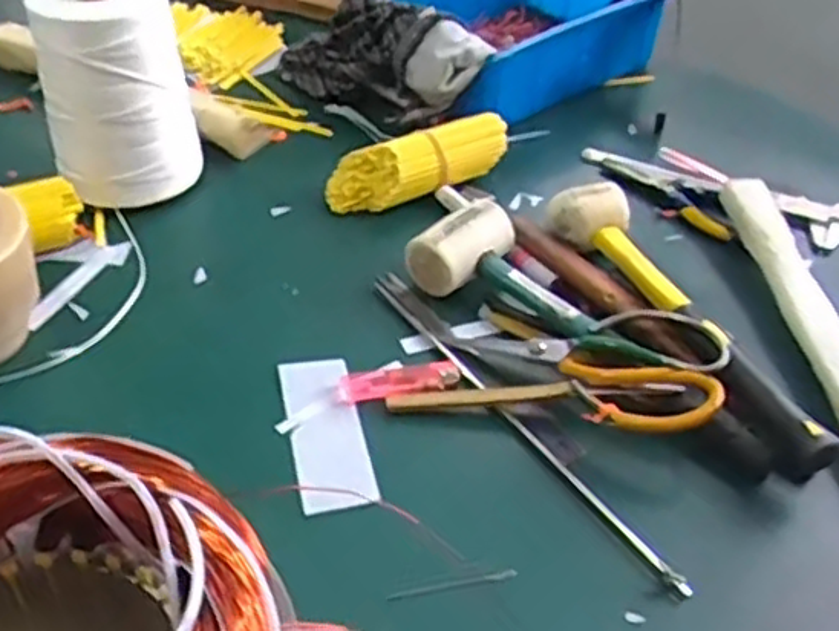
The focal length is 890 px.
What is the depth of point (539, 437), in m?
0.566
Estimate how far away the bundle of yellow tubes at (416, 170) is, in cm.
74.3
